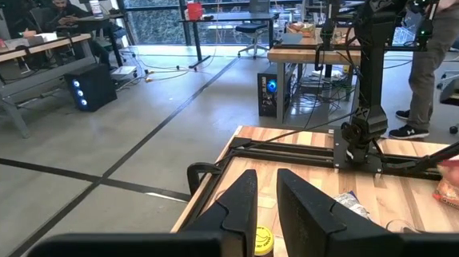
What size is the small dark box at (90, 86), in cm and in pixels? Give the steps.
True size: about 52.7 cm
Opposite edges: (84, 68), (99, 108)
Size in the image = sqrt((99 - 84)^2 + (108 - 68)^2) = 43 px
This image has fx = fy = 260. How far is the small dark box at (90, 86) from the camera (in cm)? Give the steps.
Depth = focal length * true size / size in the image = 260 * 52.7 / 43 = 318.7 cm
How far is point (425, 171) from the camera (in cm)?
67.3
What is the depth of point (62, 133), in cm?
285.2
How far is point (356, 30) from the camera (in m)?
0.570
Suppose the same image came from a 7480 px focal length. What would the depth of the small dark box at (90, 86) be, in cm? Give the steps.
Depth = focal length * true size / size in the image = 7480 * 52.7 / 43 = 9167.3 cm
